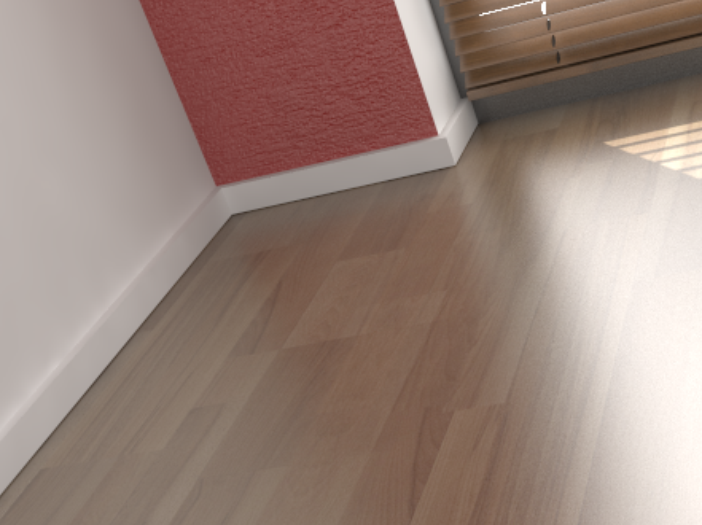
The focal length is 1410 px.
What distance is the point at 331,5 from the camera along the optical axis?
2.74 metres

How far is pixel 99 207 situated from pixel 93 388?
36 centimetres

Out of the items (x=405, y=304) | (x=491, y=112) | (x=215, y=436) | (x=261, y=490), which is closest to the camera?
(x=261, y=490)

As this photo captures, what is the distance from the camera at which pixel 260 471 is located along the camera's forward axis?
1915 millimetres

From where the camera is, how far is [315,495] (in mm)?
1805

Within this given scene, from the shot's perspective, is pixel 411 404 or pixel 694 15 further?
pixel 694 15

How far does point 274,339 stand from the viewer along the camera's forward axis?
2.31m

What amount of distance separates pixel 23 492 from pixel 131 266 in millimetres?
615

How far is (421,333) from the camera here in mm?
2143

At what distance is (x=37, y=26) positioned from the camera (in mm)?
2504

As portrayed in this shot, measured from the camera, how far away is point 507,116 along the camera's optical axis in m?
2.96

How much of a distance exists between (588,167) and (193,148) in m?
0.84

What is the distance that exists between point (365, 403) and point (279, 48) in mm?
1031

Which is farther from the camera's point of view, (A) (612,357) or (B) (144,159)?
(B) (144,159)

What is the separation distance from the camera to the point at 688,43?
2737 millimetres

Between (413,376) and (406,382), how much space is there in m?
0.02

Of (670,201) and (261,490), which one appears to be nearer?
(261,490)

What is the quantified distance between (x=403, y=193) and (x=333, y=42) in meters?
0.32

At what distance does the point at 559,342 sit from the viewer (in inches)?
77.1

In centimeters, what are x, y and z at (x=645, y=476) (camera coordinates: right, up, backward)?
(34, -24, -159)

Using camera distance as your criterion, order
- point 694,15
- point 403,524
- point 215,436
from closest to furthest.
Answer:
point 403,524 → point 215,436 → point 694,15

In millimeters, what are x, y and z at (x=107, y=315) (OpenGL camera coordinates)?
(-421, -94, -2494)

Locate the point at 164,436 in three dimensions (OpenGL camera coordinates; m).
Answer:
(-0.28, -0.26, -2.12)
